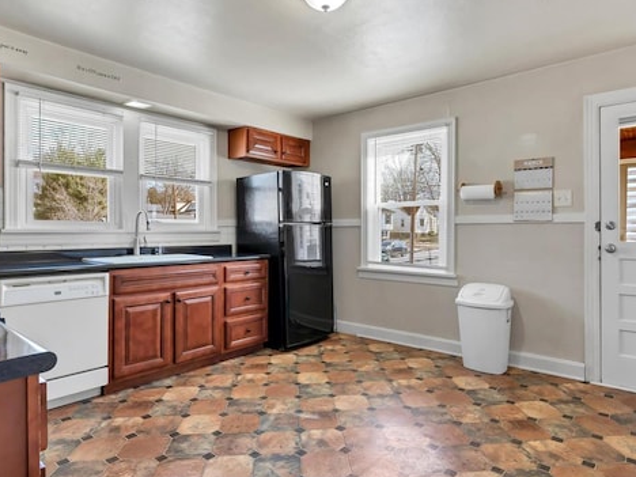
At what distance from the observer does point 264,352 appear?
3884mm

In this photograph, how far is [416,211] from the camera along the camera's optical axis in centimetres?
409

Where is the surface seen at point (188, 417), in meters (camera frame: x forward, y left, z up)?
(2.54, 0.75, -1.05)

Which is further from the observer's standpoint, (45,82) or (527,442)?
(45,82)

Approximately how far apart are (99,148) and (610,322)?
13.3 ft

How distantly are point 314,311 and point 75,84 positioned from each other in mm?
2703

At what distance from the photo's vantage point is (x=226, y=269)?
3.66 m

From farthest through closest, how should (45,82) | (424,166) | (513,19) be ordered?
(424,166) > (45,82) > (513,19)

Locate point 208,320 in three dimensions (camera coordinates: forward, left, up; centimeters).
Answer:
(349, 87, -65)

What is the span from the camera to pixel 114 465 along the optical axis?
2044 mm

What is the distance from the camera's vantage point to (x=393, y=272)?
13.6ft

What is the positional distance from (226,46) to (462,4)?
1519 millimetres

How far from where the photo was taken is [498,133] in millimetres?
3477

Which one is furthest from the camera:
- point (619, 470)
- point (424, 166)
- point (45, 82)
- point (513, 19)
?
point (424, 166)

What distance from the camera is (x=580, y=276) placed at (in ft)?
10.1

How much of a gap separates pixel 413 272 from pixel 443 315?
0.48 meters

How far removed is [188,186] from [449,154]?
2419 millimetres

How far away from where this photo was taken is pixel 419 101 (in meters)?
3.95

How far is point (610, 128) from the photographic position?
9.67 feet

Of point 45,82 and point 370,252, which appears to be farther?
point 370,252

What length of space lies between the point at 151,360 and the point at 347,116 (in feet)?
9.75

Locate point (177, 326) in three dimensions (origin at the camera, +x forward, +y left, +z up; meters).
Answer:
(3.28, 1.05, -0.66)

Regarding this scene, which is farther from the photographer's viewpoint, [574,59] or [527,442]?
[574,59]
